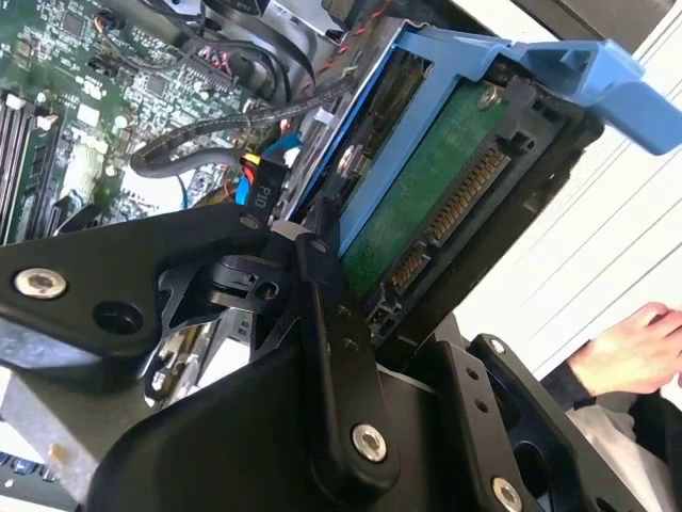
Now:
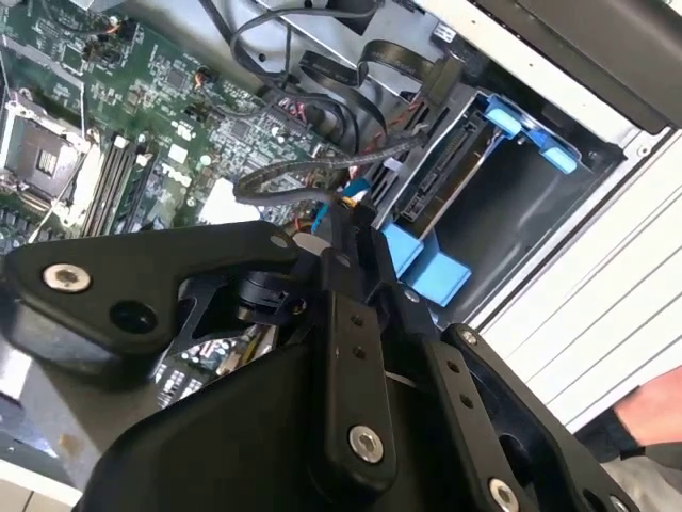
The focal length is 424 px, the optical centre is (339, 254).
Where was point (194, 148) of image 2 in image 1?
[106, 108]
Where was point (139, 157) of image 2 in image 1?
[39, 119]
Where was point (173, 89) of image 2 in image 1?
[72, 37]
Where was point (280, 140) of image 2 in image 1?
[204, 96]
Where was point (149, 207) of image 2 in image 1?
[62, 178]
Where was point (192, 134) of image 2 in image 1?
[102, 92]
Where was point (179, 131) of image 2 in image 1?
[86, 89]
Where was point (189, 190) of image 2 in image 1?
[106, 157]
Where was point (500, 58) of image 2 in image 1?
out of view
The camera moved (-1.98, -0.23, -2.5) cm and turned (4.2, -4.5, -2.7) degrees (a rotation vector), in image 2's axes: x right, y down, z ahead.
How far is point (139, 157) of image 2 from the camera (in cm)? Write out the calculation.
Same point in image 1: (39, 119)
Lens distortion: small
With the camera's turn undone = (39, 119) rotated by (-4.2, 4.5, 2.7) degrees = (97, 146)
Parallax in x = 97 - 139 = -42 px
Pixels from centre = 97 - 339 = -242 px
Depth = (focal length · move right - pixels from centre · move ahead) / parallax = (424 · (-1.98) - (-242) · (-2.5)) / (-42) = (-839.52 - 605) / (-42) = -1444.52 / (-42) = 34.4 cm
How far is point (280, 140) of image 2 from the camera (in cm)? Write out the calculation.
Same point in image 1: (204, 96)
Lens distortion: small
With the camera's turn undone = (204, 96) rotated by (-4.2, 4.5, 2.7) degrees = (249, 128)
Parallax in x = 249 - 280 = -31 px
Pixels from centre = 249 - 339 = -90 px
Depth = (focal length · move right - pixels from centre · move ahead) / parallax = (424 · (-1.98) - (-90) · (-2.5)) / (-31) = (-839.52 - 225) / (-31) = -1064.52 / (-31) = 34.3 cm
